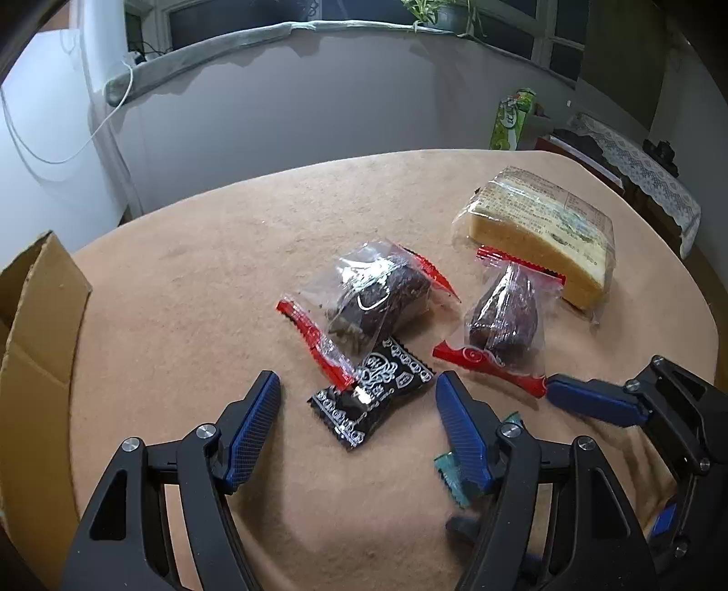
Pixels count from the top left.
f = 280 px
1. What's the front-to-back distance from the spot at pixel <512, 244> to the spot at pixel <219, 149>, relative to the camera, in cm? Format: JSON
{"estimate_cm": 35.4}
2. The bench at <205, 273> is how far from the camera, in cm? Format: JSON
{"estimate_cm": 16.0}
3. The spot at pixel <490, 323> or the spot at pixel <241, 323>: which one is farther away from the camera? Format: JSON
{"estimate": "spot at pixel <241, 323>"}
4. Distance of the spot at pixel <505, 205> from the lens, in cm? Format: JSON
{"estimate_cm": 16.1}
